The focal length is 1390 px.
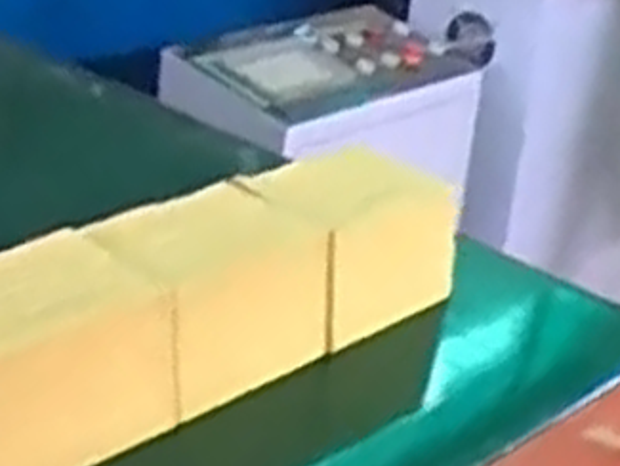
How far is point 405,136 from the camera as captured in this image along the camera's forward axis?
2.18m

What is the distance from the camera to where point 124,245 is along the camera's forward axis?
1.00m

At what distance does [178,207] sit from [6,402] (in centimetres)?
24.0

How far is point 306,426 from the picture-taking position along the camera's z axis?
109.2 cm

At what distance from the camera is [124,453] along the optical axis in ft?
3.23

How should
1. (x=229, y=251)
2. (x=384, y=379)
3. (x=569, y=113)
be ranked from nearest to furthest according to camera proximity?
1. (x=229, y=251)
2. (x=384, y=379)
3. (x=569, y=113)

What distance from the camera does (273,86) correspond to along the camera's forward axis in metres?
2.11

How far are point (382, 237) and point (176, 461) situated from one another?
241 mm

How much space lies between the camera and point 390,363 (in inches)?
46.09

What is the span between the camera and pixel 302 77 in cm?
215.6

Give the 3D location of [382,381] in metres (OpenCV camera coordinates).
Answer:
(0.060, 0.122, 1.155)

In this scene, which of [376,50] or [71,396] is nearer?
[71,396]

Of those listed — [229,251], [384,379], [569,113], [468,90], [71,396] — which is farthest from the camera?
[569,113]

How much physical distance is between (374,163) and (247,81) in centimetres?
98.7

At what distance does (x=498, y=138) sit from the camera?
2595mm

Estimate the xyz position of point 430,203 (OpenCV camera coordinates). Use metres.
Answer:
(0.099, -0.024, 1.145)

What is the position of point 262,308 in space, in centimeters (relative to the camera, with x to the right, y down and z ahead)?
(-3.5, 5.6, 104.2)

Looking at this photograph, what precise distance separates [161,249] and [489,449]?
0.946 feet

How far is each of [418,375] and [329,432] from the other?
0.374ft

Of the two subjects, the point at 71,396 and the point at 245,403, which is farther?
the point at 245,403

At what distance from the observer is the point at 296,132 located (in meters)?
2.03

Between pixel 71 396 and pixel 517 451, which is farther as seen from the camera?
pixel 517 451

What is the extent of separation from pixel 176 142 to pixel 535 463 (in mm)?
895
